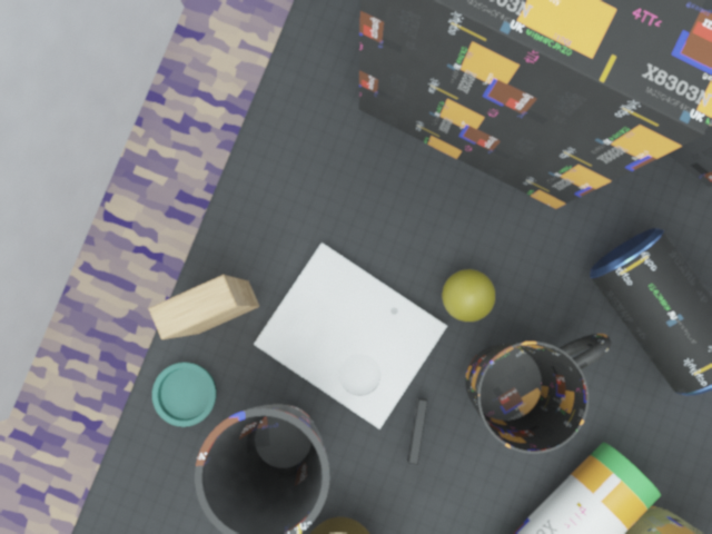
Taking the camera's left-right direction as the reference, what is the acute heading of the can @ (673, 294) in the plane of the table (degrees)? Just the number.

55

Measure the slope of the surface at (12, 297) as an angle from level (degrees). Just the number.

90

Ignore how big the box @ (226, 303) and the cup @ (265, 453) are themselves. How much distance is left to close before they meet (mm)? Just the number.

67

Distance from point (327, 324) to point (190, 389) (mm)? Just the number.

128

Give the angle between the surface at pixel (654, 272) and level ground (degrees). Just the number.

4

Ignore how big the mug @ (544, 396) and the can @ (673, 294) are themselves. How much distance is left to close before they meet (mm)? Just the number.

28

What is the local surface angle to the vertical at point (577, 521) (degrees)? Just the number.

65

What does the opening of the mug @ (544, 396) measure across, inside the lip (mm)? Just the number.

75

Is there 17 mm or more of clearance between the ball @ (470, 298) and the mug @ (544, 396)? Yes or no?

yes

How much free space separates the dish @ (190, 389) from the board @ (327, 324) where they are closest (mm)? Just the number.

45

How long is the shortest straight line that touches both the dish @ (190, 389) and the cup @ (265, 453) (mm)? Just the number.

34

